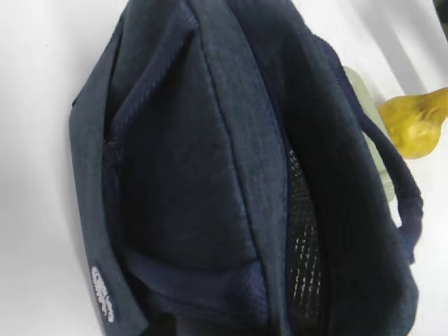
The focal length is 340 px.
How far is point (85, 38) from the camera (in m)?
0.346
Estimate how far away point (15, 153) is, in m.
0.296
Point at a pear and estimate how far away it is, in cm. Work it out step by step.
Position in the image: (416, 127)
Endpoints: (412, 95), (423, 156)
Apparent size = sqrt((423 - 412)^2 + (156 - 95)^2) = 62 px
Real size: about 6.7 cm
Distance = focal length * real size / apparent size = 340 * 6.7 / 62 = 36.7 cm
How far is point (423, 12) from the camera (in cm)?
54.5
